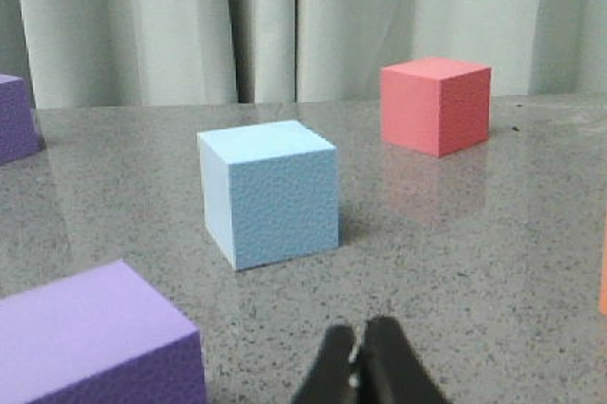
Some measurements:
Query: Report fingertip-to-purple cube at 75,374 range. In inches, please. Just the number.
Result: 4.4
